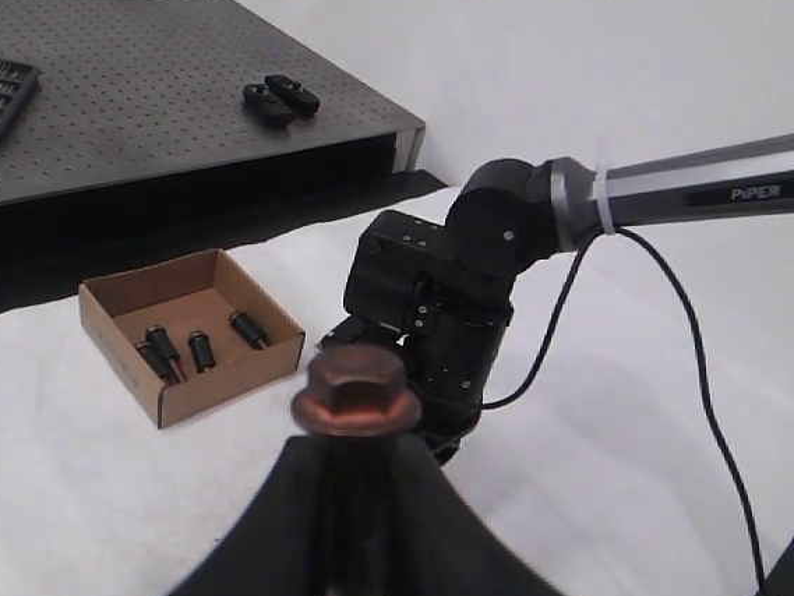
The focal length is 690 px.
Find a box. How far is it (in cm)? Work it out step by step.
Position in the image: (117, 342)
Edges: (109, 362), (267, 293)
Span in the image = √((267 - 109)² + (362 - 293)²) = 172 px
Actual span ≈ 15.9 cm
Depth = focal length × actual span / span in the image = 690 × 15.9 / 172 = 63.8 cm
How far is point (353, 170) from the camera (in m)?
1.008
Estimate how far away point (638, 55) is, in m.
0.802
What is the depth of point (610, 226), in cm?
40.2
